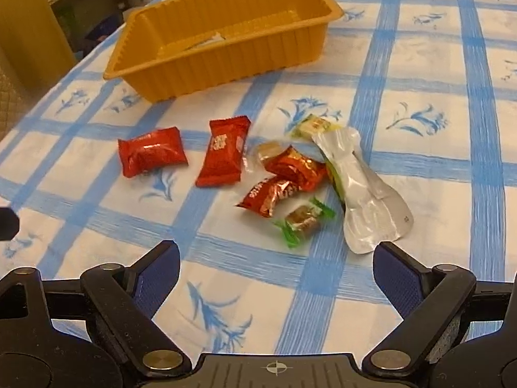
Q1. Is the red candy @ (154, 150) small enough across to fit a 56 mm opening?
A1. yep

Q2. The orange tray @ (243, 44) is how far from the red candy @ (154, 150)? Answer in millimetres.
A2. 147

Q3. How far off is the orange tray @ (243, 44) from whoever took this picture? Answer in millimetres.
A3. 403

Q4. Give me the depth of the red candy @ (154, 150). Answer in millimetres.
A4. 354

